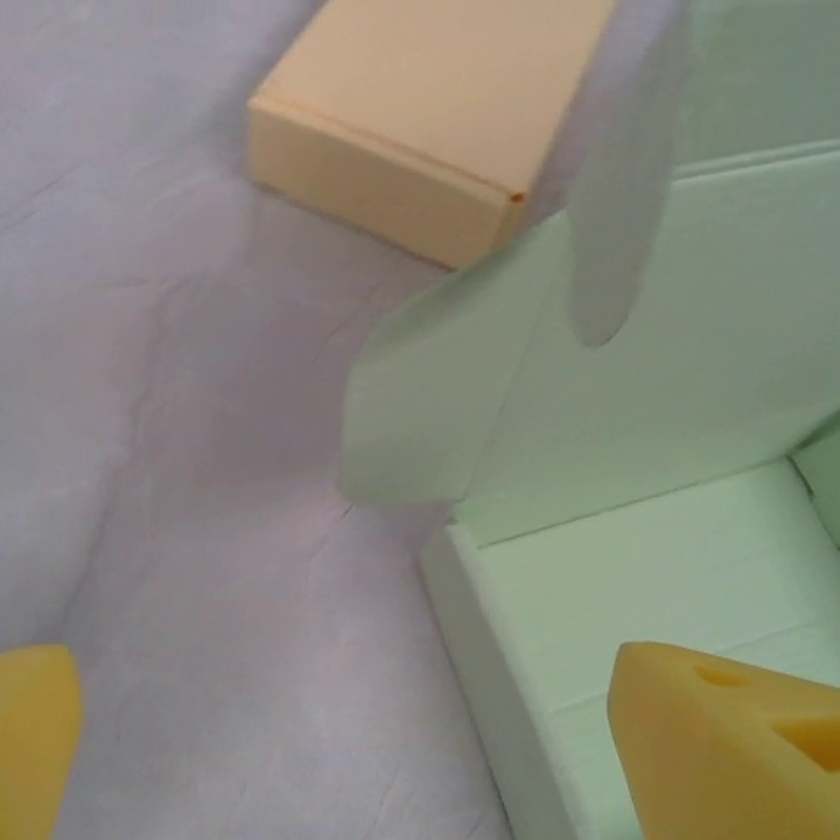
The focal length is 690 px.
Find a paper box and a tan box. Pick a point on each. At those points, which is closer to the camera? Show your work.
Paper box: pixel (611, 389), depth ≈ 15.9 cm
Tan box: pixel (408, 118), depth ≈ 24.3 cm
Comparison: 15.9 < 24.3
Closer to the camera: paper box
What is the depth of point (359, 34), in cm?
26.0
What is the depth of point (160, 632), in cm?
20.5
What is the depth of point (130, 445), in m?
0.228
